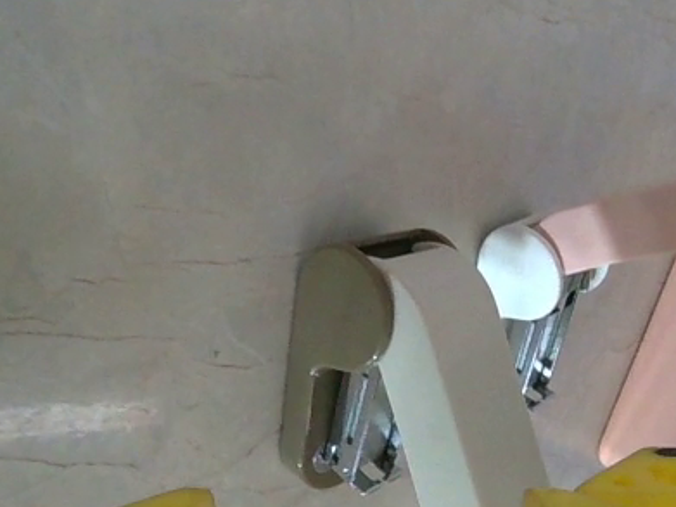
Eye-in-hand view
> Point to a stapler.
<443, 405>
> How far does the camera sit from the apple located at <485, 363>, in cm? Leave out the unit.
Apple not found
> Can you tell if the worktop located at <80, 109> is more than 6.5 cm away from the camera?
Yes
